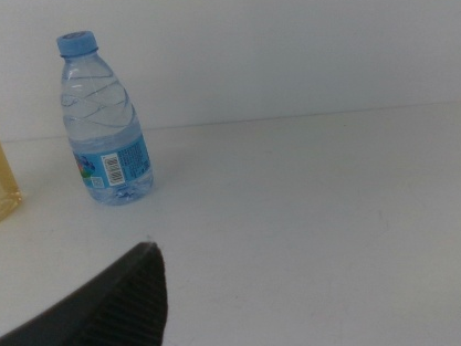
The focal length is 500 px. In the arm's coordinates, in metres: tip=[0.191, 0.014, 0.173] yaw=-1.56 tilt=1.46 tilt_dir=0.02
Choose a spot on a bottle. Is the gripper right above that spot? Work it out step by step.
Bottle: pixel (100, 118)
Where the gripper would land: below the image
Error right in the image ≈ -0.190 m
Error up in the image ≈ 0.328 m
Image right, in the arm's axes = (cos(yaw), sin(yaw)) = (cos(-1.56), sin(-1.56)) = (0.011, -1.000)
Image up, in the arm's axes = (-sin(yaw), cos(yaw)) = (1.000, 0.011)
Move = error right × image right + error up × image up = -0.190 × (0.011, -1.000) + 0.328 × (1.000, 0.011) = (0.326, 0.194) m
Target = tip + move = (0.191, 0.014) + (0.326, 0.194) = (0.517, 0.208) m
Length of the move = √(0.326² + 0.194²) = 0.379 m
Lined up (within 0.02 m)? 0.379 ≥ 0.02, so no
